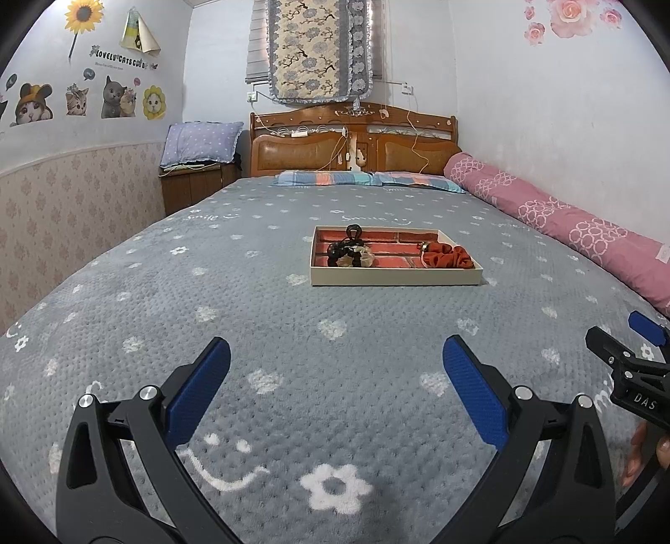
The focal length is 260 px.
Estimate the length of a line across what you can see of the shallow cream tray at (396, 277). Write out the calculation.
True size ≈ 33.2 cm
Opposite edges: (310, 255), (470, 255)
Size in the image = 470 − 310 = 160 px
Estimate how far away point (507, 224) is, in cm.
89.7
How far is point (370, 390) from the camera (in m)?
0.249
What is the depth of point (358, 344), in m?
0.317
